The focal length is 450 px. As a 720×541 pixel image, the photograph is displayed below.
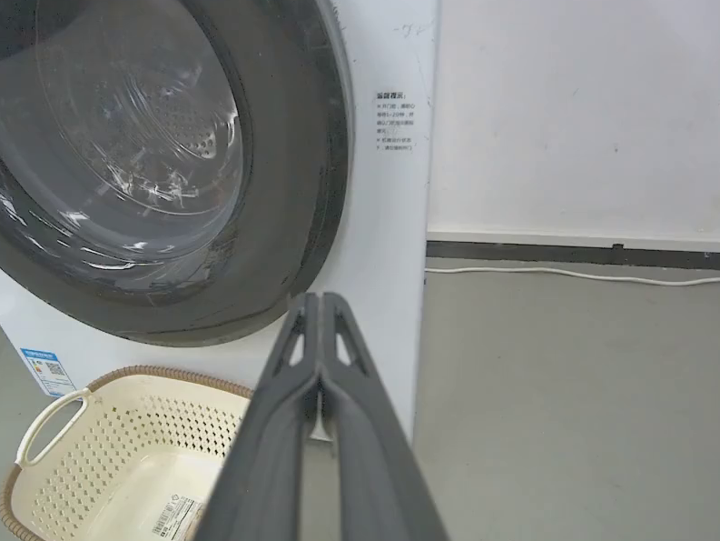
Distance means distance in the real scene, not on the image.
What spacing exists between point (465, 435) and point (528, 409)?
112 millimetres

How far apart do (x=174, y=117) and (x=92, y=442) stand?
44.0 cm

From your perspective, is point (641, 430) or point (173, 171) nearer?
point (173, 171)

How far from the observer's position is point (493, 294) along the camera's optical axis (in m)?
0.939

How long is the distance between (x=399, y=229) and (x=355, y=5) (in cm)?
18.3

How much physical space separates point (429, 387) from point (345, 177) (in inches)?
19.58

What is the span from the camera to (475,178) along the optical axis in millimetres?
943

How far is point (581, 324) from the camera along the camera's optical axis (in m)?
0.856

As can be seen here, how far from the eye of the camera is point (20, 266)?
0.478 metres

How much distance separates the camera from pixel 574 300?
914 mm

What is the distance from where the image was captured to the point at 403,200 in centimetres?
39.8

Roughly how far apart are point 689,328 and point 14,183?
105.5 cm

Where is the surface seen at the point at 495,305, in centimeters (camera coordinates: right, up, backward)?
(26.4, -6.8, -91.5)

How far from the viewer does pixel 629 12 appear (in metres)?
0.748

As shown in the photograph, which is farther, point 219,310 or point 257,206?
point 219,310

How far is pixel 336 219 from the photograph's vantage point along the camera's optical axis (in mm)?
361

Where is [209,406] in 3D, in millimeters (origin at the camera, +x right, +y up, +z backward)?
(-204, -185, -579)

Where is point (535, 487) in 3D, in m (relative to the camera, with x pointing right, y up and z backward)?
(0.229, -0.286, -0.603)

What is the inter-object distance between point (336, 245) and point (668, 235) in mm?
812

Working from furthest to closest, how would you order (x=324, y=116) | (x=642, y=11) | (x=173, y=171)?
(x=642, y=11) > (x=173, y=171) > (x=324, y=116)

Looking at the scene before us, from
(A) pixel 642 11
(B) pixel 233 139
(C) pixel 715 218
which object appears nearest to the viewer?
(B) pixel 233 139

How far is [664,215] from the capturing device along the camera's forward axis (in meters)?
0.921

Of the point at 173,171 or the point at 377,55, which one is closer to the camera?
the point at 377,55
